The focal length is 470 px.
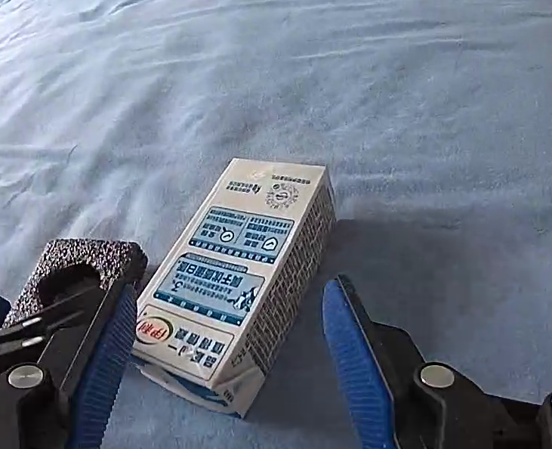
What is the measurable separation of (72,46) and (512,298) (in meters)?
0.562

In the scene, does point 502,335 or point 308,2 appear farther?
point 308,2

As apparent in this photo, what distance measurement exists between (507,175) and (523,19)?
0.600 feet

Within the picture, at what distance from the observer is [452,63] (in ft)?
0.970

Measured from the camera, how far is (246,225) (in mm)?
200

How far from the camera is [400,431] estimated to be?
75 mm

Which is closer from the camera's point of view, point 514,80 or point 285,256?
point 285,256

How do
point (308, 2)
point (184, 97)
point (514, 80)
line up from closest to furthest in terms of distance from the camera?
point (514, 80) < point (184, 97) < point (308, 2)

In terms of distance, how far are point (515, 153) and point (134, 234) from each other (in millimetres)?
223

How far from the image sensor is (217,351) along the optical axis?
0.162 meters

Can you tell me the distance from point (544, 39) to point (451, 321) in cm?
24.3

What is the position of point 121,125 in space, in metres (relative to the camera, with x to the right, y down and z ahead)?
(-0.124, -0.078, 0.351)

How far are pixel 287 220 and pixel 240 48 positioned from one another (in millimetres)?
245

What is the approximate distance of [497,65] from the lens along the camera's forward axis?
0.926 feet

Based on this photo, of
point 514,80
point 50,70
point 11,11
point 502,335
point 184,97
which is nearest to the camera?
point 502,335

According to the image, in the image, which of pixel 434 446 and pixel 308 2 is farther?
pixel 308 2

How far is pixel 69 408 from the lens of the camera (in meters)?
0.072

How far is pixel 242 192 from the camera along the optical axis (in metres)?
0.213

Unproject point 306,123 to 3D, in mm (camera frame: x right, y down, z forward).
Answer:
(20, -64, 292)

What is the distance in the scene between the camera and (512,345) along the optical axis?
167mm

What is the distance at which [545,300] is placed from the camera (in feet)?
0.572

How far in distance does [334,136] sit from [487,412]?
221 mm

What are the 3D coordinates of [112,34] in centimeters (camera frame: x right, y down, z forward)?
(-19.6, -23.0, 50.5)
